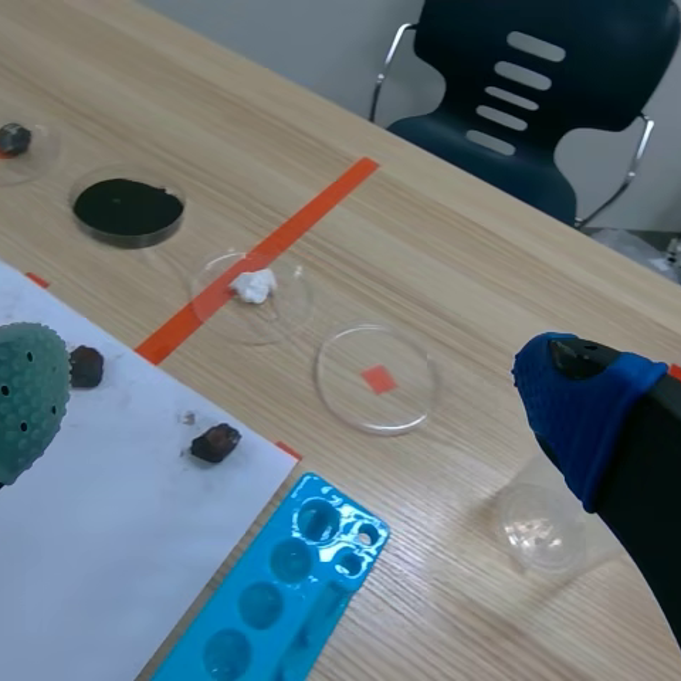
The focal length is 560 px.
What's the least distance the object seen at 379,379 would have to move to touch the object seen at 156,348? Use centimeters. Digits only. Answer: 11.5
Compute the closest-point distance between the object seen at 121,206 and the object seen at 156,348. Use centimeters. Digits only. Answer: 5.1
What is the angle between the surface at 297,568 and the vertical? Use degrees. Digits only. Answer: 83
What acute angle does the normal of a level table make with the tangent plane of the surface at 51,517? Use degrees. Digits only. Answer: 90
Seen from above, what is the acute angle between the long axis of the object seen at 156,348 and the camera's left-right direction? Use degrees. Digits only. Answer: 58
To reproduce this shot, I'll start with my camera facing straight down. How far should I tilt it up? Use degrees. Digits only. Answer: 39
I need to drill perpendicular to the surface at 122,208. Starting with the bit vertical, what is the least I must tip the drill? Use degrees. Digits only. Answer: 3
